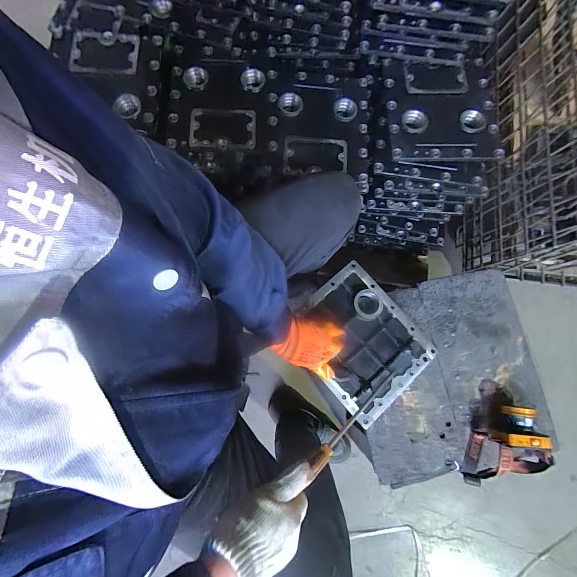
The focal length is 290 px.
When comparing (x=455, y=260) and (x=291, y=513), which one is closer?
(x=291, y=513)

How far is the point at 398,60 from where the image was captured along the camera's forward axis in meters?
0.627

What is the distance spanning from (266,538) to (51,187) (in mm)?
326

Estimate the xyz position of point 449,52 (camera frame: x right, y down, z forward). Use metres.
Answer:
(0.324, -0.475, 0.599)

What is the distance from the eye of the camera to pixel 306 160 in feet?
1.944

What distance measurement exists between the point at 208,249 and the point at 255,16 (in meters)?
0.660

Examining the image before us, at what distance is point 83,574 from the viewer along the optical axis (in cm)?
14.7

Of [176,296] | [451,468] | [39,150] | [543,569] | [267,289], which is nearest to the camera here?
[39,150]

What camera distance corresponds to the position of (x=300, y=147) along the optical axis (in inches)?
23.79

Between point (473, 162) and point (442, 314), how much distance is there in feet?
0.978

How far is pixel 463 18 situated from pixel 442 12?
0.140 ft

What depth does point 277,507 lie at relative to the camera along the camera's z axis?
0.292 metres

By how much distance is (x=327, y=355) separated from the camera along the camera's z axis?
0.501 m

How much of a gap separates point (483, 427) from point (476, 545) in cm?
49.5

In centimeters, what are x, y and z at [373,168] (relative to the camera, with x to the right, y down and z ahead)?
(17.0, -24.2, 59.5)

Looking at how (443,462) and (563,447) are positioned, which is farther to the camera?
(563,447)

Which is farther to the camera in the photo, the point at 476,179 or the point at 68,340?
the point at 476,179

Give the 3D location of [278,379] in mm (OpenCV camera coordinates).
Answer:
(-30, 281, 903)

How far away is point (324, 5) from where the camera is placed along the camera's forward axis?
1.911 ft

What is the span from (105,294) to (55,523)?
0.360 ft

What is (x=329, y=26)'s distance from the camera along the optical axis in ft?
2.021

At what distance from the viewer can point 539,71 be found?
0.643 m

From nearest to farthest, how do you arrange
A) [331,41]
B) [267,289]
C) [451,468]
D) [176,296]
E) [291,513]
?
1. [176,296]
2. [291,513]
3. [267,289]
4. [451,468]
5. [331,41]
